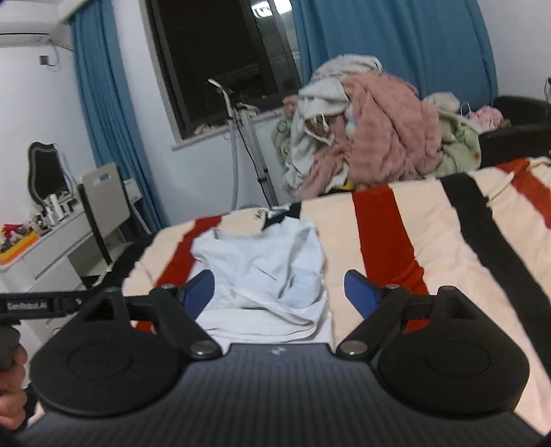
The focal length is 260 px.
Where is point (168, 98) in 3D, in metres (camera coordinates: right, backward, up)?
(-0.814, -1.621, 0.845)

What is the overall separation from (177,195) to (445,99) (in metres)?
1.980

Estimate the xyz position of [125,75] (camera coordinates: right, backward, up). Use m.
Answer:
(-1.186, -1.499, 1.062)

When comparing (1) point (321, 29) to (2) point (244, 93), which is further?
(2) point (244, 93)

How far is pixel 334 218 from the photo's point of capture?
50.0 centimetres

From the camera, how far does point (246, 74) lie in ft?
5.225

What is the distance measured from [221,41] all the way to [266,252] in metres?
1.717

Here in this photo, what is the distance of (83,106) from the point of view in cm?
147.0

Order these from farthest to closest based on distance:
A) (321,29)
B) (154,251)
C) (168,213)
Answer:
(168,213)
(321,29)
(154,251)

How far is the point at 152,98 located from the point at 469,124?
202.4 centimetres

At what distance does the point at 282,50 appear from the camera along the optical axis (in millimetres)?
1505

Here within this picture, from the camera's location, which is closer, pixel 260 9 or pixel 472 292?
pixel 472 292

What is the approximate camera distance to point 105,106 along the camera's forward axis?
4.913 feet

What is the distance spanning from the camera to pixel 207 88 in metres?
1.638

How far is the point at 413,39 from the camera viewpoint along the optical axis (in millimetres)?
1184

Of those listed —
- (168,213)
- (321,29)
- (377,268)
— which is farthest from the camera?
(168,213)

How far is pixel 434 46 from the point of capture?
3.926 feet

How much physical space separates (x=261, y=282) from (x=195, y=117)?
1.686 metres

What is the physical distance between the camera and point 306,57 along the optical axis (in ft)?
4.360

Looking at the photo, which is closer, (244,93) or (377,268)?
(377,268)

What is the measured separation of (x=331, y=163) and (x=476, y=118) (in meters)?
0.934

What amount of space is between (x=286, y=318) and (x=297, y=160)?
3.242 feet

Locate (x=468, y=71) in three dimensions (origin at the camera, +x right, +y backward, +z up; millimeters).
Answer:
(1332, -1224, 1005)
